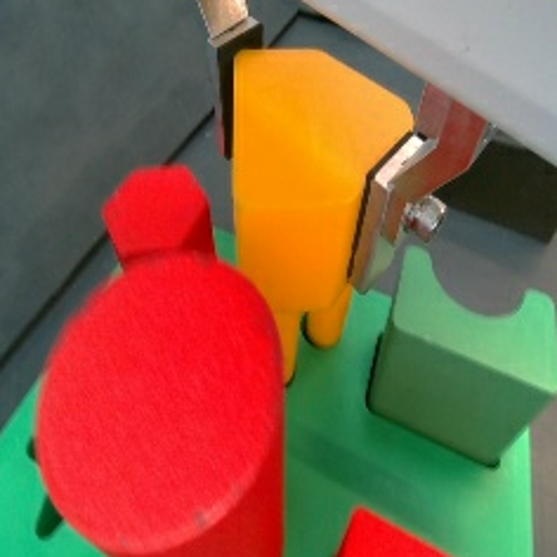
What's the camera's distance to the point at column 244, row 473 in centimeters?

6.4 centimetres

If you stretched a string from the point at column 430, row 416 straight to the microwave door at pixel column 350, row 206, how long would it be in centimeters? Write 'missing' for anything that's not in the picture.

missing

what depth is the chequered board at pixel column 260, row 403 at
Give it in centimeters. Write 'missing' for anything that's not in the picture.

missing

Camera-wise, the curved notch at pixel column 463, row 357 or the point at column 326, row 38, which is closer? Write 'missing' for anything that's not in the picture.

the curved notch at pixel column 463, row 357

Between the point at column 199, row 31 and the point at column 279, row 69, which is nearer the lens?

the point at column 279, row 69

